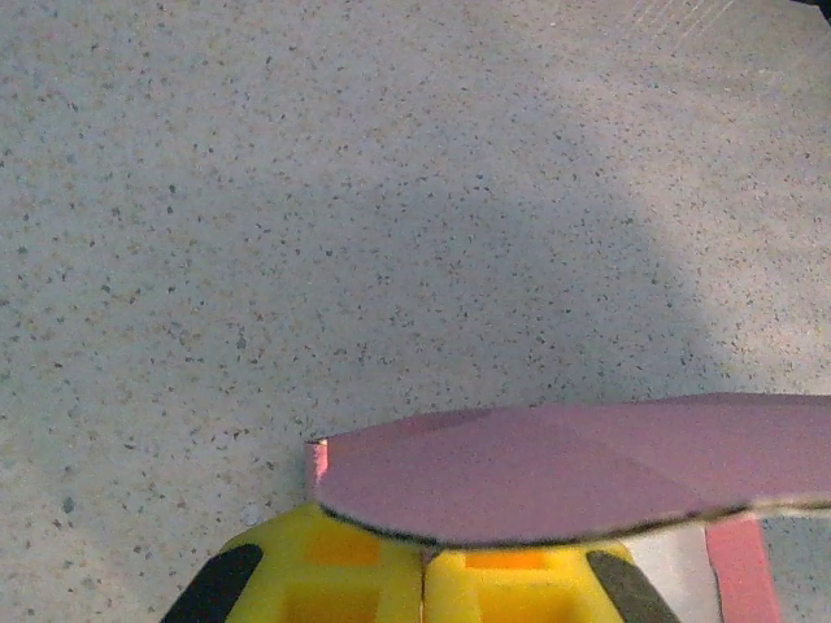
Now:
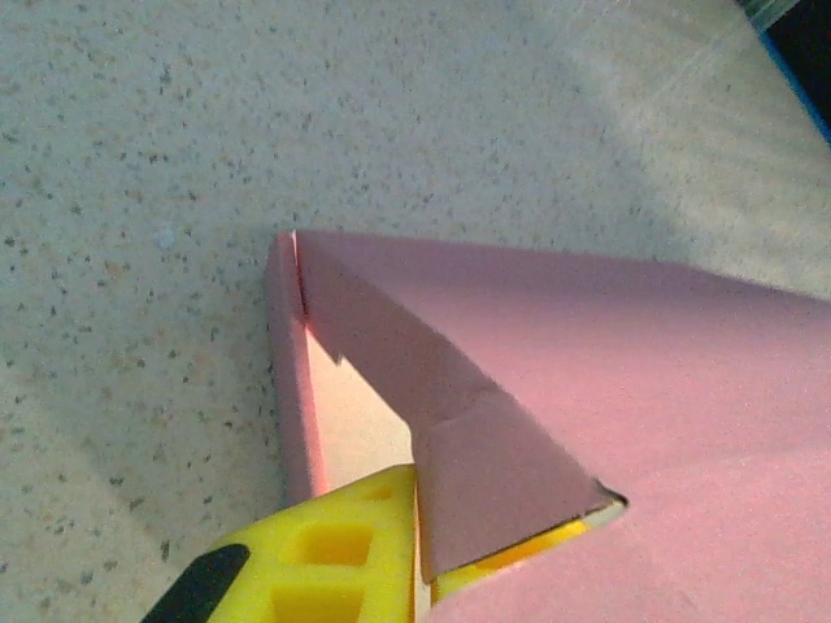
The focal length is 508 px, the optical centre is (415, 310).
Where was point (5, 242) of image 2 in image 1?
[134, 549]
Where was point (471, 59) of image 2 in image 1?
[519, 221]
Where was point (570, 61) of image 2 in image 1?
[624, 185]
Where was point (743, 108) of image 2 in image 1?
[825, 177]
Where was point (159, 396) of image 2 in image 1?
out of view
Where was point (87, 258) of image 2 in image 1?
[193, 550]
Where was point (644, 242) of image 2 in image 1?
[695, 396]
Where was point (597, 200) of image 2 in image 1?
[646, 359]
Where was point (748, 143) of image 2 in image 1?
[827, 226]
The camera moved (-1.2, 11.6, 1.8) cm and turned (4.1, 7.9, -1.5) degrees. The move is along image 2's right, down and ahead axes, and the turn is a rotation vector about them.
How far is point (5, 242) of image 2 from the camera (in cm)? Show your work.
Match in image 1: (134, 549)
Lens distortion: small
With the camera's turn undone = (134, 549) rotated by (-4.1, -7.9, 1.5) degrees = (12, 612)
Parallax in y = 612 − 242 = 370 px
Pixels from centre = 612 − 310 = 302 px
Depth = (focal length × move down − pixels from centre × move ahead) / parallax = (508 × 11.6 − 302 × 1.8) / 370 = (5892.8 − 543.6) / 370 = 5349.2 / 370 = 14.5 cm
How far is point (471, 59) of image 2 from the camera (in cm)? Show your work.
Match in image 1: (519, 221)
Lens distortion: small
With the camera's turn undone = (519, 221) rotated by (-4.1, -7.9, 1.5) degrees = (449, 261)
Parallax in y = 261 − 59 = 202 px
Pixels from centre = 261 − 310 = -49 px
Depth = (focal length × move down − pixels from centre × move ahead) / parallax = (508 × 11.6 − (-49) × 1.8) / 202 = (5892.8 − (-88.2)) / 202 = 5981 / 202 = 29.6 cm
